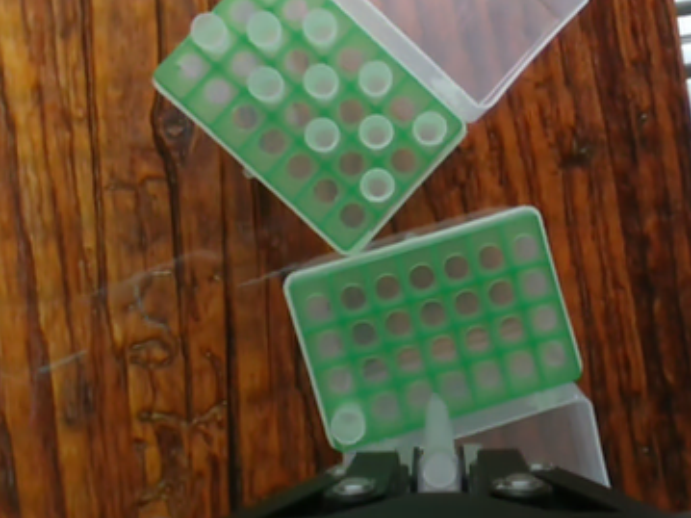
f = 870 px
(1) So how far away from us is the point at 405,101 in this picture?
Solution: about 40.0 centimeters
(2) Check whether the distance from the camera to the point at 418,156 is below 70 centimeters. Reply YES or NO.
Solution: YES
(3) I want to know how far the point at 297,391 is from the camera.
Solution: about 54.4 centimeters
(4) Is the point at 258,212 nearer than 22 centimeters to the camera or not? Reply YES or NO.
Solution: NO
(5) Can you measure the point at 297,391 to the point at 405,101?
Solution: about 21.8 centimeters
